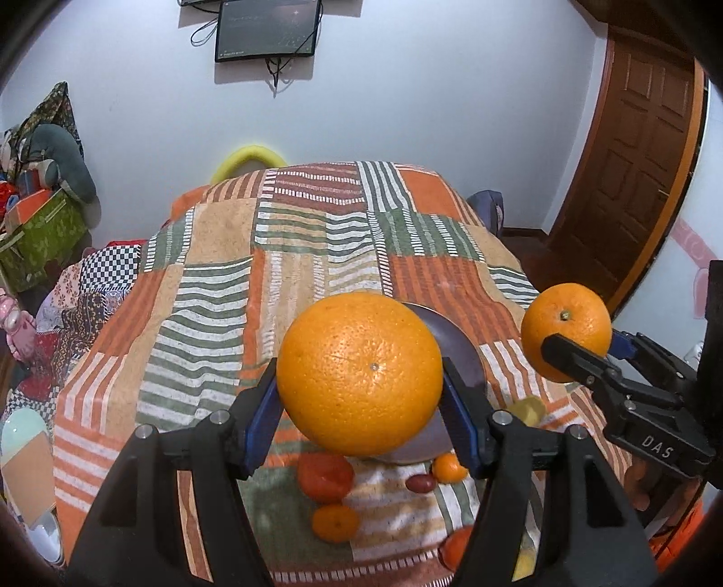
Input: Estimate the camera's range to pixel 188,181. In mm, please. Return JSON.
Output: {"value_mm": 1033}
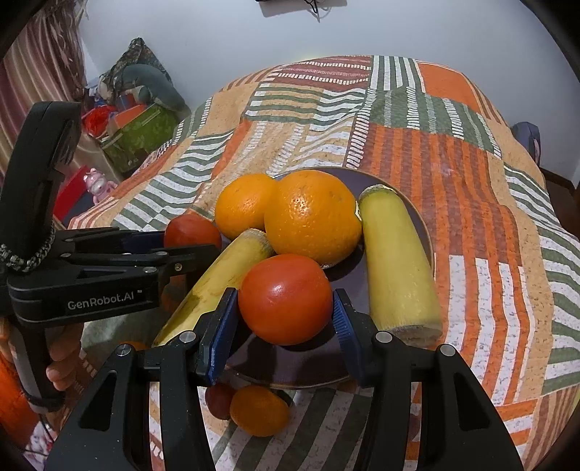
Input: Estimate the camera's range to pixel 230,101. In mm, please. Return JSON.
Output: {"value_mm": 374}
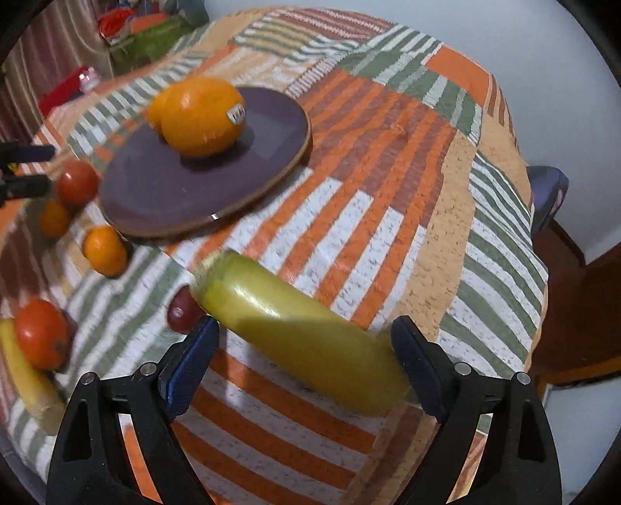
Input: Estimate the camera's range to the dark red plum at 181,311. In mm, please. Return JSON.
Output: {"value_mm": 108}
